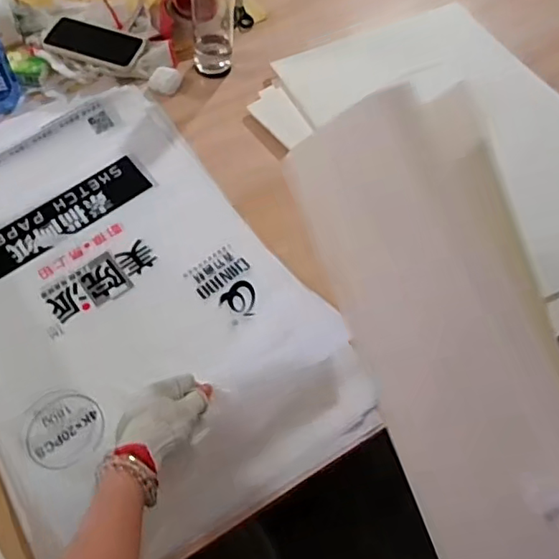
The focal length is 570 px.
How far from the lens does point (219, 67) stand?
90.1 cm

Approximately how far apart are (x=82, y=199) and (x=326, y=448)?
1.485ft

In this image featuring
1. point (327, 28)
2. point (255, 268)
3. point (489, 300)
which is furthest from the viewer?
point (327, 28)

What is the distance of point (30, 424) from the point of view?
2.031 feet

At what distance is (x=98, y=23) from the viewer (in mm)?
891

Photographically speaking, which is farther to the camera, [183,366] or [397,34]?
[397,34]

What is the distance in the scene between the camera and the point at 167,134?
2.702ft

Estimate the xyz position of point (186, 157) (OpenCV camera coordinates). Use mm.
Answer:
(-139, -179, 808)

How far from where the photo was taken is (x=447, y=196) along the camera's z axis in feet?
1.494

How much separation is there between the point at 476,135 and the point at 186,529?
45.6 centimetres

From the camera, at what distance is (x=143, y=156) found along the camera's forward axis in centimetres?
80.4

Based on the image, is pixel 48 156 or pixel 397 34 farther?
pixel 397 34

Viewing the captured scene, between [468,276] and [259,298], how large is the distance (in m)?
0.311

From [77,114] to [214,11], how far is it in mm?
271

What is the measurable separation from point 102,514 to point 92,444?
18.1 centimetres

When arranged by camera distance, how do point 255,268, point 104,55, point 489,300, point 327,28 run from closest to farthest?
1. point 489,300
2. point 255,268
3. point 104,55
4. point 327,28

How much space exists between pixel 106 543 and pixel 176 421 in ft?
0.443

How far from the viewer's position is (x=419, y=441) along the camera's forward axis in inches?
20.65

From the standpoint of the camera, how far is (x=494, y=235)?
459 millimetres

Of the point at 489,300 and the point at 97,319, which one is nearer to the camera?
the point at 489,300

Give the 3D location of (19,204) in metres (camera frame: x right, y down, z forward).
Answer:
(-0.363, -0.104, 0.744)

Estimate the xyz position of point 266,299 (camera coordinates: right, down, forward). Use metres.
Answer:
(-0.020, 0.023, 0.715)

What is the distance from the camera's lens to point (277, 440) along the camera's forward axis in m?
0.643
